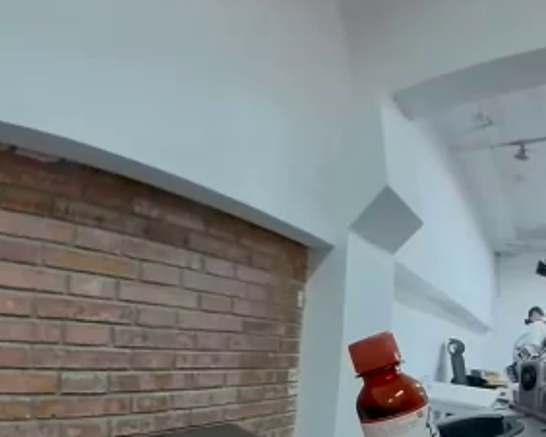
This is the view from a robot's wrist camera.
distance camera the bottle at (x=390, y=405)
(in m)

0.128 m

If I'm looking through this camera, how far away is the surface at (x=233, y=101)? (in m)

0.924 m

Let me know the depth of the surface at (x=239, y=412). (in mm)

806 mm

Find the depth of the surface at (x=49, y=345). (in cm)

52.3 cm

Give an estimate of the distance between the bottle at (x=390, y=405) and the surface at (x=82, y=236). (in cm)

74.9 cm

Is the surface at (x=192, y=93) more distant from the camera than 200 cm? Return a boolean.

false

